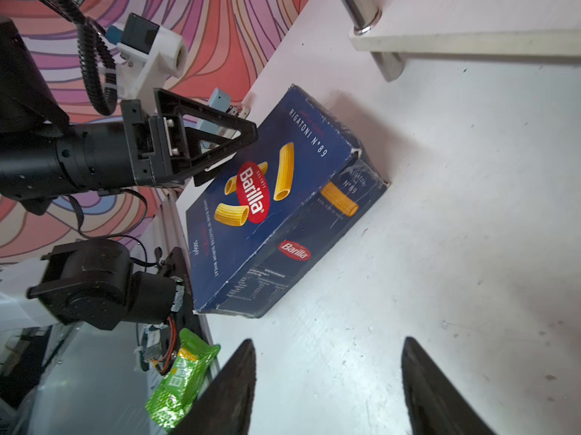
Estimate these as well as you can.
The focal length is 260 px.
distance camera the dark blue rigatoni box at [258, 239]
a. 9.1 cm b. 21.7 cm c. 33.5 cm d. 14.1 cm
b. 21.7 cm
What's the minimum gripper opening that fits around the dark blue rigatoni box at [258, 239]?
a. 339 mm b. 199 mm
b. 199 mm
